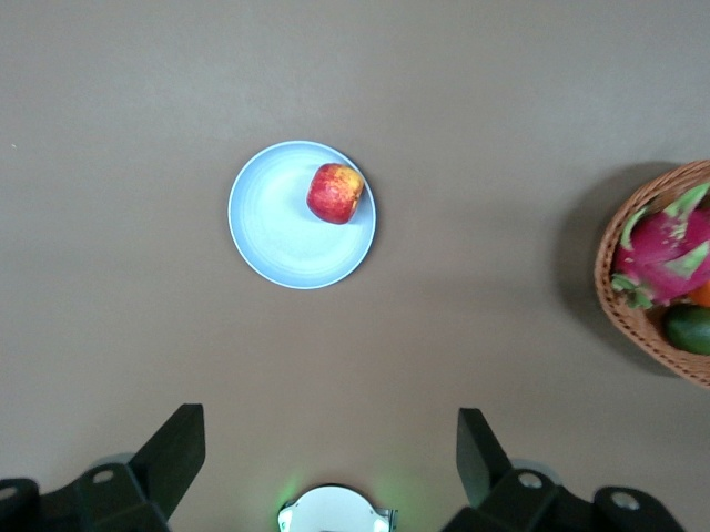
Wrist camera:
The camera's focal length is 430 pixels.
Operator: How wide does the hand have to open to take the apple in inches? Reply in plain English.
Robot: That'd be about 2.4 in.
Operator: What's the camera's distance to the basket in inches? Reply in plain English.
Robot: Estimated at 22.2 in.
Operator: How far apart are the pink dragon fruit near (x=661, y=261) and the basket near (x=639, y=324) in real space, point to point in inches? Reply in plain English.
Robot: About 5.1 in, straight-line.
